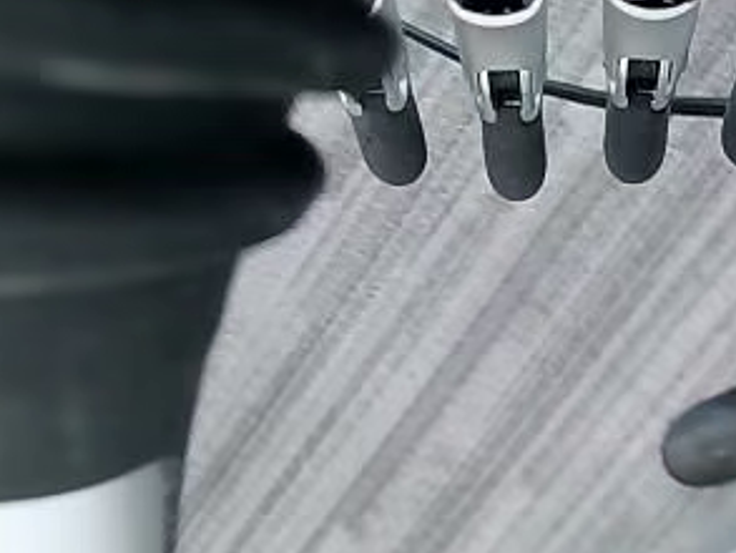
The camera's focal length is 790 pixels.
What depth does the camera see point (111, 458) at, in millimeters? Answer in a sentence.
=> It's roughly 78 millimetres from the lens.
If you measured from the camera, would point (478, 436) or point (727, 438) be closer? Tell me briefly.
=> Looks like point (727, 438).
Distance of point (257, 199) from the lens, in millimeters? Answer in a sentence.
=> That's 67 millimetres.
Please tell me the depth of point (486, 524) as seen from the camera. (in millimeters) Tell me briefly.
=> 593 millimetres from the camera.
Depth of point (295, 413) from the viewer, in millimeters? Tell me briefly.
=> 652 millimetres from the camera.
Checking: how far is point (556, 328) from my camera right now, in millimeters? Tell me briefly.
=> 568 millimetres.
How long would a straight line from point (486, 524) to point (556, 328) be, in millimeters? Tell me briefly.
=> Around 163 millimetres, point to point.
